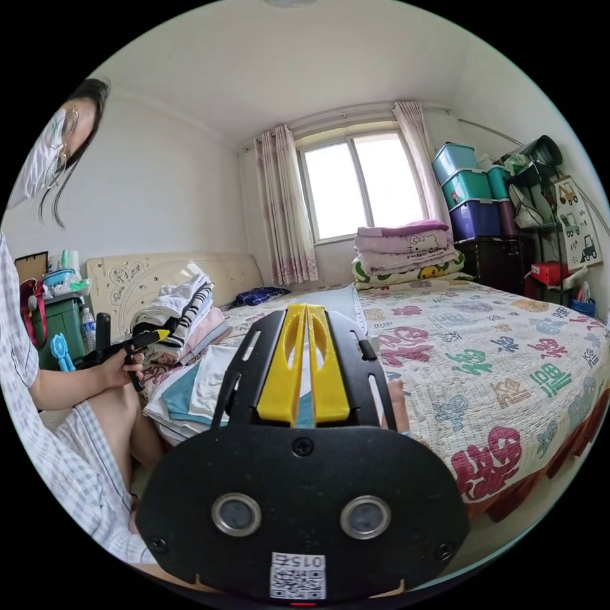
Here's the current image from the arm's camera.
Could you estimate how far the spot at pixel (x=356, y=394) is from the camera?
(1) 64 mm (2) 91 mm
1
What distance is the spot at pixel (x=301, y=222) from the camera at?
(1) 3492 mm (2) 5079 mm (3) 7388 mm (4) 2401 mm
4
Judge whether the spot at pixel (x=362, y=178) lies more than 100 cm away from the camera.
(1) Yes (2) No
1
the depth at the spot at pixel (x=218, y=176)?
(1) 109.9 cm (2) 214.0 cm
2
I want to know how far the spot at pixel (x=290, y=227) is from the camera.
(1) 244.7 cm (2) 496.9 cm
1
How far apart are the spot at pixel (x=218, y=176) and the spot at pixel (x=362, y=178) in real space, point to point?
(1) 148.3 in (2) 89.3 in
2
